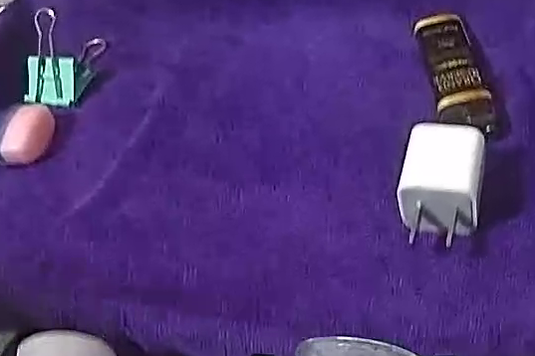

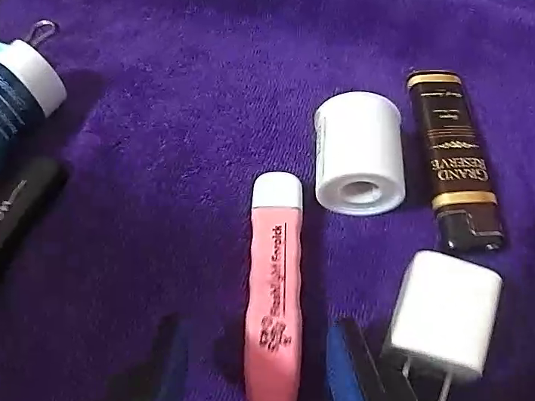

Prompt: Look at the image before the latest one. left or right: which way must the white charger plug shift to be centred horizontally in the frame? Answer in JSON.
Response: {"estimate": "left"}

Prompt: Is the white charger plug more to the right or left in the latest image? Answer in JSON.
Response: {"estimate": "right"}

